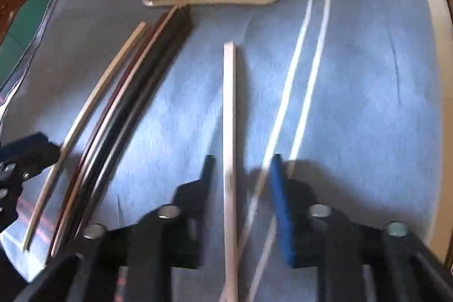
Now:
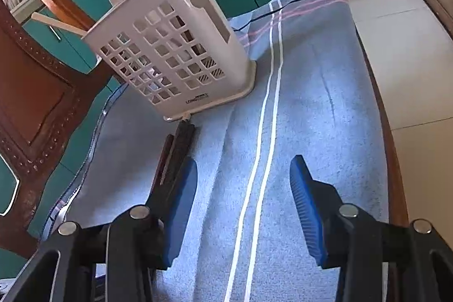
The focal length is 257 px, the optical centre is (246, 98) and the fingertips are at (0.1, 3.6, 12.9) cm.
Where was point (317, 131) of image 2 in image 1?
[374, 102]
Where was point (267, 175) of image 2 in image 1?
[299, 137]
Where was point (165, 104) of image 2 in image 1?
out of view
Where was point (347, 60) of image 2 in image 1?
[421, 22]
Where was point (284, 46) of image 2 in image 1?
out of view
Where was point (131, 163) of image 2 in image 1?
[90, 52]
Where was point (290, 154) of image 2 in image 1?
[332, 117]
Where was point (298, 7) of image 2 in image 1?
out of view
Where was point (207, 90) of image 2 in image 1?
out of view
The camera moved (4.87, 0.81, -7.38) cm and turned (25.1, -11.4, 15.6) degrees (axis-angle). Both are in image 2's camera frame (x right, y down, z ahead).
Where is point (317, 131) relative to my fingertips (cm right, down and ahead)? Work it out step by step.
In image 1: (374, 102)
Lens distortion: large, but it mostly cancels out here
Corrected for the turn = (374, 102) rotated by (-25.1, 11.4, -15.6) degrees = (473, 178)
Parallax in x = 473 - 317 = 156 px
Pixels from centre = 473 - 246 = 227 px
Depth = (focal length * move right - pixels from centre * move ahead) / parallax = (257 * 4.87 - 227 * (-7.38)) / 156 = (1251.59 - (-1675.26)) / 156 = 2926.85 / 156 = 18.8 cm
Right of the camera ~ 5.4 cm
Down from the camera ~ 2.5 cm
Offset = (right, down, depth) - fingertips = (5.4, 2.5, 18.8) - (0.1, 3.6, 12.9) = (5.3, -1.1, 5.9) cm
Would closing now pinch that exact spot? no
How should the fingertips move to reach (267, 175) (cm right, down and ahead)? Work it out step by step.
In image 1: (299, 137)
Lens distortion: small
Corrected for the turn = (299, 137) rotated by (-25.1, 11.4, -15.6) degrees = (400, 247)
Parallax in x = 400 - 267 = 133 px
Pixels from centre = 400 - 246 = 154 px
Depth = (focal length * move right - pixels from centre * move ahead) / parallax = (257 * 4.87 - 154 * (-7.38)) / 133 = (1251.59 - (-1136.52)) / 133 = 2388.11 / 133 = 18.0 cm
Right of the camera = (x - centre x) * depth / focal length = (267 - 246) * 18.0 / 257 = 1.5 cm
Down from the camera = (y - centre y) * depth / focal length = (175 - 98) * 18.0 / 257 = 5.4 cm
Offset = (right, down, depth) - fingertips = (1.5, 5.4, 18.0) - (0.1, 3.6, 12.9) = (1.4, 1.8, 5.1) cm
Would closing now pinch that exact spot? no
